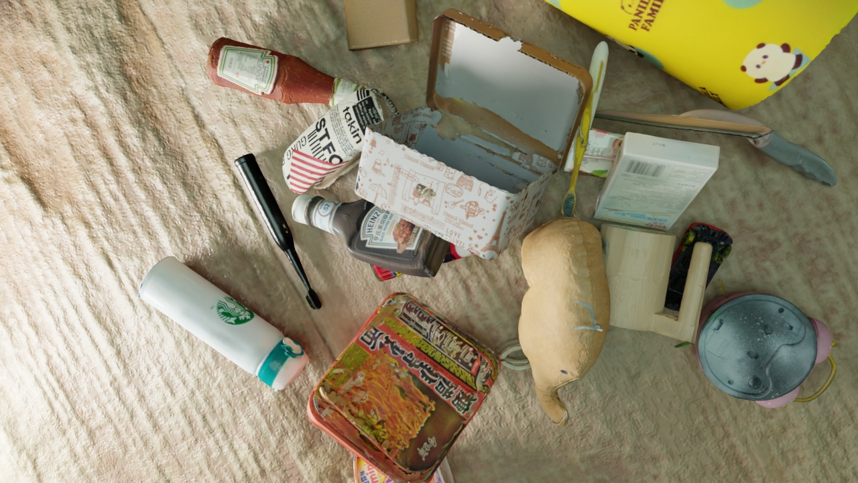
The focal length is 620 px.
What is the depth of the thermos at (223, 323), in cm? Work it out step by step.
Edge pixels: (148, 271), (298, 374)
Actual size across the line of sight ≈ 23.2 cm
Size in pixels = √((298 − 148)² + (374 − 271)²) = 182 px
Distance = focal length × actual size ÷ size in pixels = 620 × 23.2 ÷ 182 = 79.0 cm
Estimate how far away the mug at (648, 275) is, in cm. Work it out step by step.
Edge pixels: (600, 233), (710, 258)
Actual size across the line of sight ≈ 12.2 cm
Size in pixels = √((710 − 600)² + (258 − 233)²) = 113 px
Distance = focal length × actual size ÷ size in pixels = 620 × 12.2 ÷ 113 = 66.9 cm
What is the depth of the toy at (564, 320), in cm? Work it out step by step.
Edge pixels: (568, 217), (560, 425)
Actual size across the line of sight ≈ 22.1 cm
Size in pixels = √((568 − 560)² + (425 − 217)²) = 208 px
Distance = focal length × actual size ÷ size in pixels = 620 × 22.1 ÷ 208 = 65.9 cm
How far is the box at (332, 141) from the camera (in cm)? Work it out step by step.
Edge pixels: (288, 187), (384, 92)
Actual size across the line of sight ≈ 15.7 cm
Size in pixels = √((384 − 288)² + (187 − 92)²) = 135 px
Distance = focal length × actual size ÷ size in pixels = 620 × 15.7 ÷ 135 = 72.1 cm
